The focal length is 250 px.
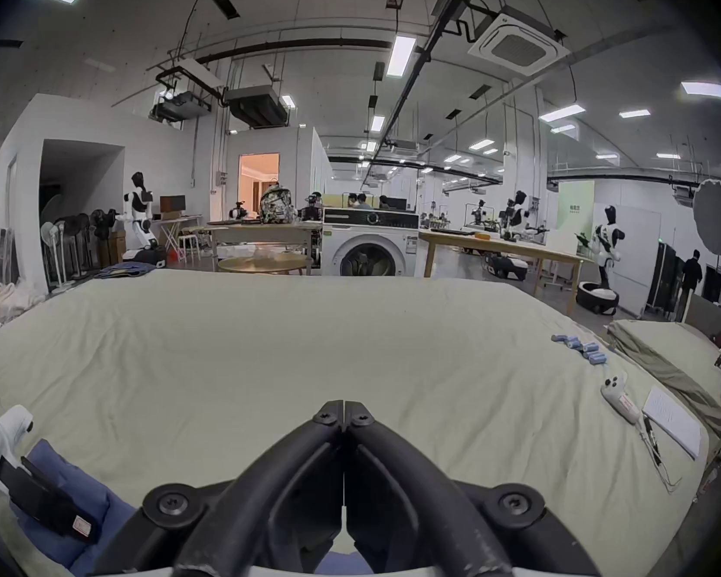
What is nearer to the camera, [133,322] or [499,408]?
[499,408]

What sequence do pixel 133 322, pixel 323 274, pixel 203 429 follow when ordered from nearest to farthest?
pixel 203 429 → pixel 133 322 → pixel 323 274

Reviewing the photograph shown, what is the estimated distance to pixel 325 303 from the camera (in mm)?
709

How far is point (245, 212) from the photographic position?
11.221 feet

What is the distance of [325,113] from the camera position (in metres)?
7.329

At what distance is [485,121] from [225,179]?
7.960 meters

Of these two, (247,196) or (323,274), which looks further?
(247,196)

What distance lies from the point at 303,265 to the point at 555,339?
5.107ft

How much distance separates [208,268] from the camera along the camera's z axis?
3297 mm

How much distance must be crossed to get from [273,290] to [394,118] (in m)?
7.068

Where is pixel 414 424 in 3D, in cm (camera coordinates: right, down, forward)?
(7.7, 18.5, 30.1)

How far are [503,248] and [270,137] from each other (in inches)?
245.36

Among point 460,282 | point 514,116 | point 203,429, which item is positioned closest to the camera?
point 203,429

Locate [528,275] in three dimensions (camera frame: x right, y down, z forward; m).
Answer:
(3.269, -0.261, 4.116)

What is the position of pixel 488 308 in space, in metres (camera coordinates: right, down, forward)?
(0.422, 0.065, 0.746)

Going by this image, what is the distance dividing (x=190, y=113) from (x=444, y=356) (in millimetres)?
6844

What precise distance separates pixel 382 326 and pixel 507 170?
715.9 centimetres

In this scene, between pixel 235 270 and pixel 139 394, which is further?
pixel 235 270

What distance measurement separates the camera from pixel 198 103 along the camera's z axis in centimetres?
364.8

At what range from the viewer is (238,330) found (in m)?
0.503

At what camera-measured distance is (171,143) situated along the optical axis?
3956mm

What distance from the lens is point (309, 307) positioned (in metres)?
0.664

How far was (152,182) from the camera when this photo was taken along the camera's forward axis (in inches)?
144.19
